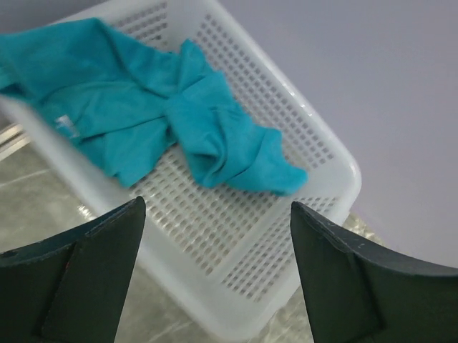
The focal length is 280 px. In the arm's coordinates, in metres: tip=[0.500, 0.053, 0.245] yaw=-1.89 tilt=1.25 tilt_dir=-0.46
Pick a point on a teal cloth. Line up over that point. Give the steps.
Teal cloth: pixel (126, 99)
Where the gripper would land: (157, 242)
Gap right in the picture ≈ -0.057 m
Gap up in the picture ≈ 0.169 m
Picture right, in the arm's axes = (cos(yaw), sin(yaw)) = (cos(-1.89), sin(-1.89)) = (-0.314, -0.949)
Picture up, in the arm's axes = (-sin(yaw), cos(yaw)) = (0.949, -0.314)
Move = gap right × picture right + gap up × picture up = -0.057 × (-0.314, -0.949) + 0.169 × (0.949, -0.314) = (0.178, 0.001) m
Goal = tip + move = (0.500, 0.053) + (0.178, 0.001) = (0.678, 0.054) m
Length of the move = √(0.178² + 0.001²) = 0.178 m
Lined up before the move (within 0.02 m)? 0.178 ≥ 0.02, so no
